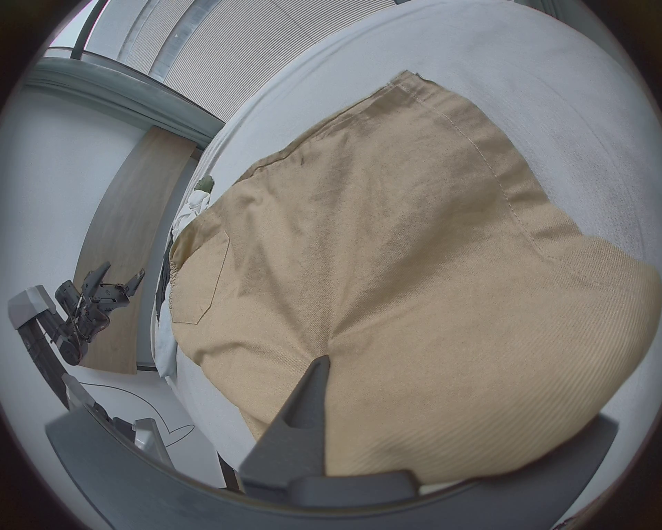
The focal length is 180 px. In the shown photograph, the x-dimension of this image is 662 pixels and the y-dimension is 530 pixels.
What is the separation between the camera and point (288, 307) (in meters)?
0.134

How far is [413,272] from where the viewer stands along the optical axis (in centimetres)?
9.3

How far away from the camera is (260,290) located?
0.160m

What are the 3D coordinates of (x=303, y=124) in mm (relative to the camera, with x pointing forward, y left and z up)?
(201, 37, 191)

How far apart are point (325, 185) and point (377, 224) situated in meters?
0.071

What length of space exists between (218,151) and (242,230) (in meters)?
0.546

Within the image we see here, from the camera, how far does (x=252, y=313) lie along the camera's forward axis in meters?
0.153

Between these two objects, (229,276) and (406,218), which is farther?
(229,276)

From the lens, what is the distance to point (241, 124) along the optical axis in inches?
18.08

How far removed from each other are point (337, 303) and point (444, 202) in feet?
0.294

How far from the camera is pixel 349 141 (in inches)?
6.09

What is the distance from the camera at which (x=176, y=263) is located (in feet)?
0.974

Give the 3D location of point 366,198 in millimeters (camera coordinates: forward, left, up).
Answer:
(127, -27, 50)

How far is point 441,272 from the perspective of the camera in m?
0.088

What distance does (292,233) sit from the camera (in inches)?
6.22

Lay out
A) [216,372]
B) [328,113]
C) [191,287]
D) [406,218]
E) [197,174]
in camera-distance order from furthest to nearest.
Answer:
[197,174], [191,287], [328,113], [216,372], [406,218]

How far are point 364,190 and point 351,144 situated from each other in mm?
63

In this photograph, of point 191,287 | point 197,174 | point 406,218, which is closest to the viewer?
point 406,218

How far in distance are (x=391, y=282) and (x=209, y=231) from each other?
299 mm

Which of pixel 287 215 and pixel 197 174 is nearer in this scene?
pixel 287 215

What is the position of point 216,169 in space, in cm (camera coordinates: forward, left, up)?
(46.3, 36.2, 30.3)

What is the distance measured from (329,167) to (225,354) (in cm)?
20.5

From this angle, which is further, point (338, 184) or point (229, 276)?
point (229, 276)
